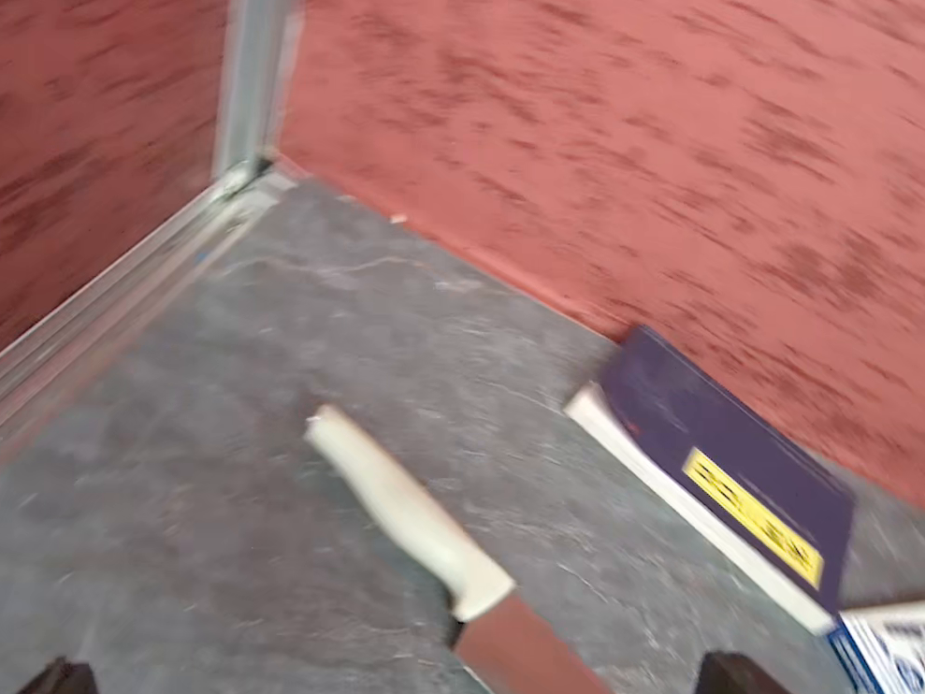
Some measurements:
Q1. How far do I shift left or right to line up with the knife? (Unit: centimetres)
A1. Right by 5.5 centimetres

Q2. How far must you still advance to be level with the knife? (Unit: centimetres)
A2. ~14.1 centimetres

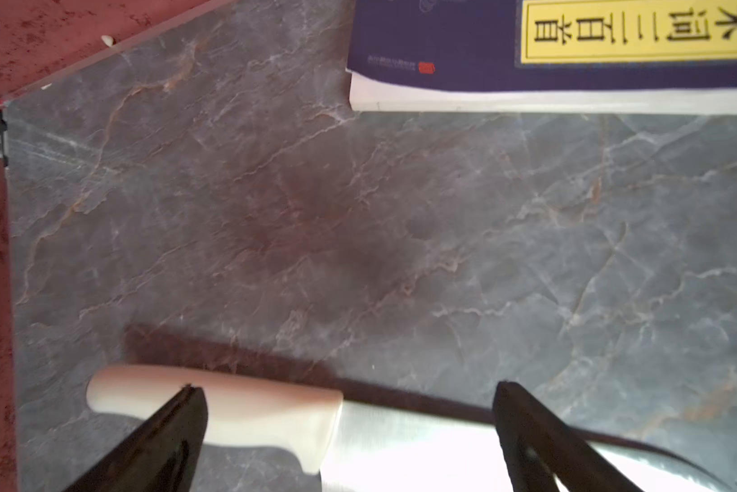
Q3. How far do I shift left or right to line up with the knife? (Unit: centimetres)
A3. Right by 1.6 centimetres

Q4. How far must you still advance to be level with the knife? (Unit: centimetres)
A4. ~1.7 centimetres

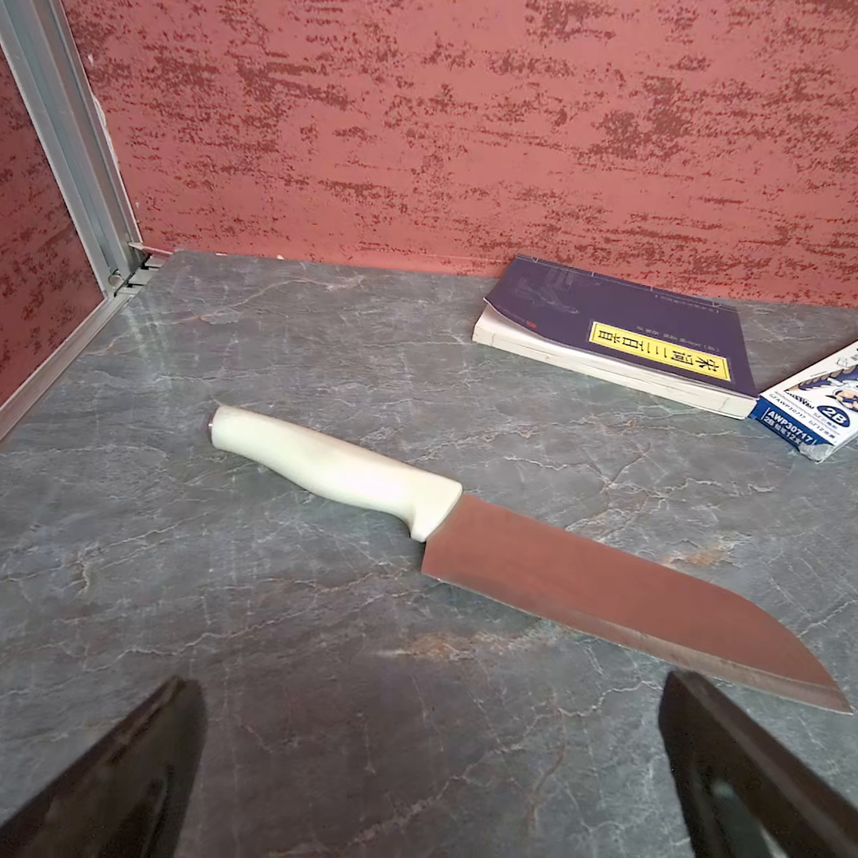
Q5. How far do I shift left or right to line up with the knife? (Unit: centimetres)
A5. Right by 5.3 centimetres

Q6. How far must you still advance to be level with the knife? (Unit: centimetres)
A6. ~10.5 centimetres

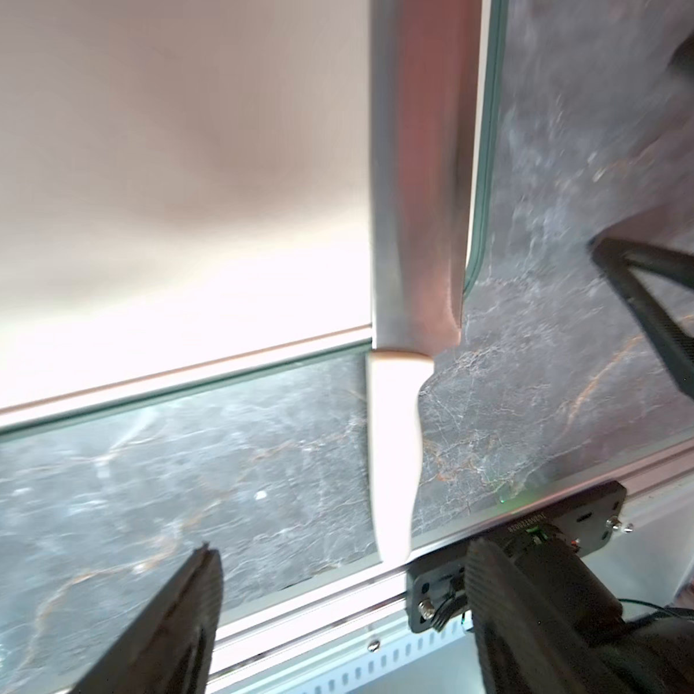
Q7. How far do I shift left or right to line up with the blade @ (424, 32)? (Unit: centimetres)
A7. Right by 2.8 centimetres

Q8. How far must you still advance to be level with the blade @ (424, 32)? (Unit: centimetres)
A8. ~10.6 centimetres

